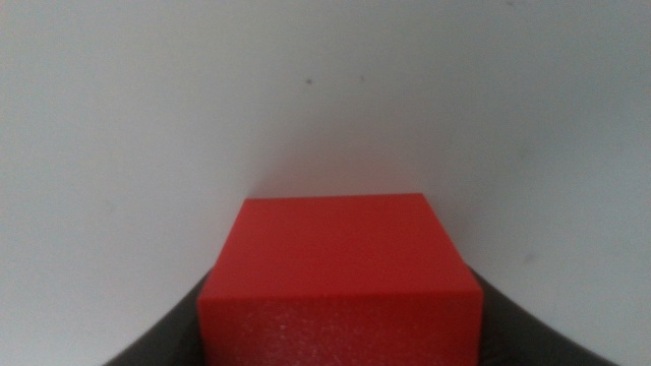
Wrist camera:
Prompt: What is the direct line distance between the spot at <569, 34> and the red cube at pixel <341, 280>? [cm]
Response: around 9.3 centimeters

Prompt: Estimate the camera's range to the spot at <248, 291>. [cm]
Response: around 8.4 centimeters

Prompt: What's the camera's distance to the spot at <39, 327>? [cm]
Response: around 15.0 centimeters

Prompt: What's the depth to the spot at <569, 34>? [cm]
Response: around 12.4 centimeters

Prompt: Measure the spot at <370, 101> to the spot at <244, 272>, straight line. [cm]
Response: around 6.4 centimeters

Prompt: For this image, is the red cube at pixel <341, 280> less than 10 centimeters away from the camera?
Response: yes

Prompt: Please tell me the depth of the spot at <244, 272> as seen from the camera. [cm]
Response: around 8.9 centimeters

